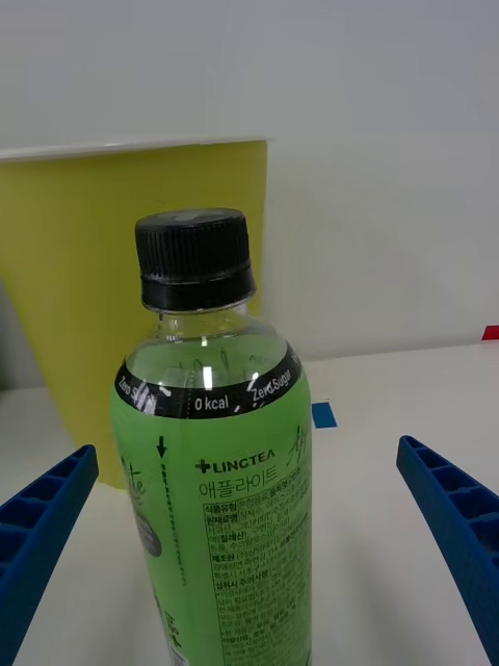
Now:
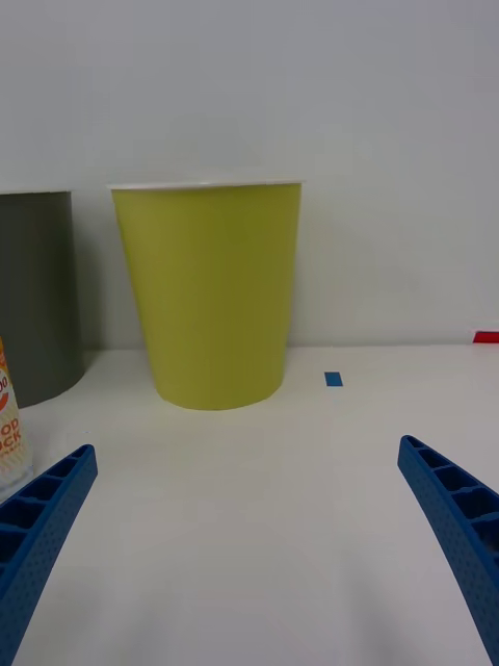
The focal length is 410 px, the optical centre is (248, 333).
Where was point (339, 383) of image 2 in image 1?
[330, 421]
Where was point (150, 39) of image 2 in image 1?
out of view
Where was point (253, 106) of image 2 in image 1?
[183, 33]
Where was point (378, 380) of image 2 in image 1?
[381, 411]
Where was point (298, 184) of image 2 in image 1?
[263, 142]
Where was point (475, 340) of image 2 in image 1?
[484, 338]
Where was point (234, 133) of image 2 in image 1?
[159, 76]
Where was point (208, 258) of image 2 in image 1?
[123, 276]
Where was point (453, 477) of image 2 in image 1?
on the gripper
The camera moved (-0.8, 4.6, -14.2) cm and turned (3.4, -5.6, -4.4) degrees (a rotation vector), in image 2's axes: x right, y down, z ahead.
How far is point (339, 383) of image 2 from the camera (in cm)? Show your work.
Match in image 1: (330, 421)
Lens distortion: small
With the camera's turn undone = (330, 421) rotated by (-3.4, 5.6, 4.4) degrees = (366, 457)
Disparity in y = 457 - 383 = 74 px
Pixels from centre = 457 - 333 = 124 px
Depth = (focal length × move down - pixels from centre × move ahead) / disparity = (410 × 4.6 - 124 × (-14.2)) / 74 = (1886 - (-1760.8)) / 74 = 3646.8 / 74 = 49.3 cm
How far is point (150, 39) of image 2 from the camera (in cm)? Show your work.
Match in image 1: out of view, so can't triangulate
Estimated depth ≈ 46.4 cm
